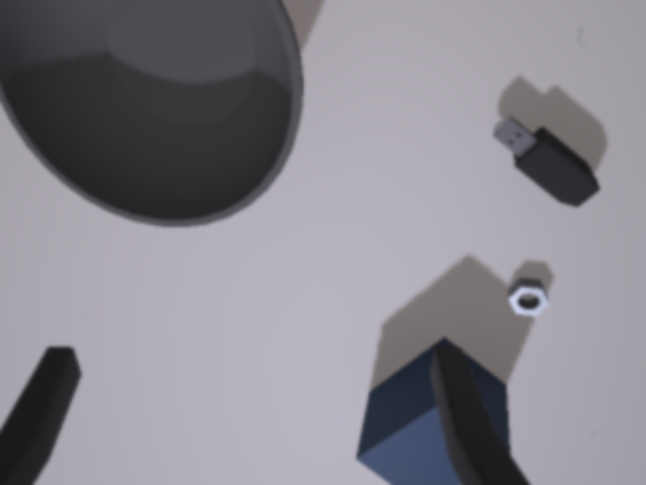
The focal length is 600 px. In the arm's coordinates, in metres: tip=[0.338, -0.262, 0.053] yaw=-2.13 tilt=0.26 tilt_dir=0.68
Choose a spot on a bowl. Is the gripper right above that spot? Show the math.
Bowl: pixel (143, 57)
Going straight down, the gripper lands at: (349, 147)
Offset right in the picture ≈ -0.078 m
Offset up in the picture ≈ 0.029 m
Picture right, in the arm's axes = (cos(yaw), sin(yaw)) = (cos(-2.13), sin(-2.13)) = (-0.531, -0.848)
Picture up, in the arm's axes = (-sin(yaw), cos(yaw)) = (0.848, -0.531)
Move = offset right · picture right + offset up · picture up = -0.078 · (-0.531, -0.848) + 0.029 · (0.848, -0.531) = (0.066, 0.051) m
Target = tip + move = (0.338, -0.262) + (0.066, 0.051) = (0.404, -0.211) m
Length of the move = √(0.066² + 0.051²) = 0.083 m
Lined up (within 0.02 m)? 0.083 ≥ 0.02, so no
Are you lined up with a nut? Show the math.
Nut: pixel (528, 288)
Going straight down, the gripper lands at: (349, 147)
Offset right in the picture ≈ 0.072 m
Offset up in the picture ≈ -0.047 m
Picture right, in the arm's axes = (cos(yaw), sin(yaw)) = (cos(-2.13), sin(-2.13)) = (-0.531, -0.848)
Picture up, in the arm's axes = (-sin(yaw), cos(yaw)) = (0.848, -0.531)
Move = offset right · picture right + offset up · picture up = 0.072 · (-0.531, -0.848) + (-0.047) · (0.848, -0.531) = (-0.078, -0.036) m
Target = tip + move = (0.338, -0.262) + (-0.078, -0.036) = (0.260, -0.298) m
Length of the move = √((-0.078)² + (-0.036)²) = 0.086 m
Lined up (within 0.02 m)? 0.086 ≥ 0.02, so no
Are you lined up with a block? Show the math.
Block: pixel (415, 429)
Going straight down, the gripper lands at: (349, 147)
Offset right in the picture ≈ 0.037 m
Offset up in the picture ≈ -0.099 m
Picture right, in the arm's axes = (cos(yaw), sin(yaw)) = (cos(-2.13), sin(-2.13)) = (-0.531, -0.848)
Picture up, in the arm's axes = (-sin(yaw), cos(yaw)) = (0.848, -0.531)
Move = offset right · picture right + offset up · picture up = 0.037 · (-0.531, -0.848) + (-0.099) · (0.848, -0.531) = (-0.104, 0.021) m
Target = tip + move = (0.338, -0.262) + (-0.104, 0.021) = (0.234, -0.241) m
Length of the move = √((-0.104)² + 0.021²) = 0.106 m
Lined up (within 0.02 m)? 0.106 ≥ 0.02, so no
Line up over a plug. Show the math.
Plug: pixel (548, 162)
Going straight down, the gripper lands at: (349, 147)
Offset right in the picture ≈ 0.068 m
Offset up in the picture ≈ 0.008 m, after correcting for the viewing angle (in raw pixels, the point is below the landing spot)
Picture right, in the arm's axes = (cos(yaw), sin(yaw)) = (cos(-2.13), sin(-2.13)) = (-0.531, -0.848)
Picture up, in the arm's axes = (-sin(yaw), cos(yaw)) = (0.848, -0.531)
Move = offset right · picture right + offset up · picture up = 0.068 · (-0.531, -0.848) + 0.008 · (0.848, -0.531) = (-0.029, -0.062) m
Target = tip + move = (0.338, -0.262) + (-0.029, -0.062) = (0.309, -0.324) m
Length of the move = √((-0.029)² + (-0.062)²) = 0.068 m
Lined up to begin with (within 0.02 m)? 0.068 ≥ 0.02, so no
